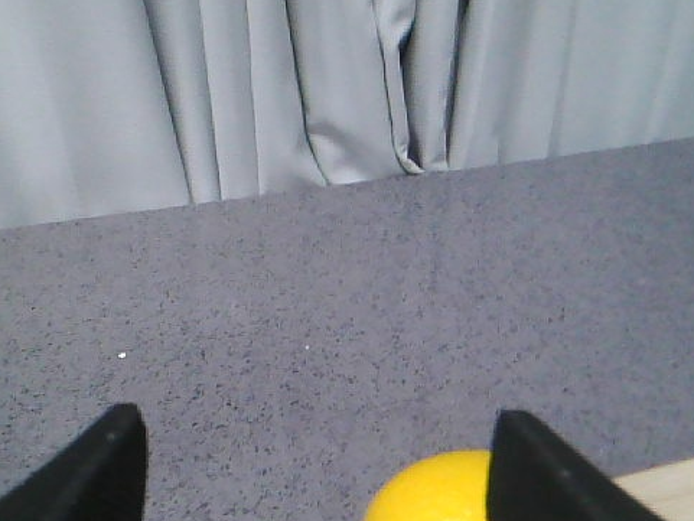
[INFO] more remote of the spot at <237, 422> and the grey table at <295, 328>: The grey table at <295, 328>.
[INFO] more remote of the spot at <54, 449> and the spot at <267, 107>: The spot at <267, 107>.
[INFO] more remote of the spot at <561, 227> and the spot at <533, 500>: The spot at <561, 227>.
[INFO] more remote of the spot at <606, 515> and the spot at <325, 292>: The spot at <325, 292>.
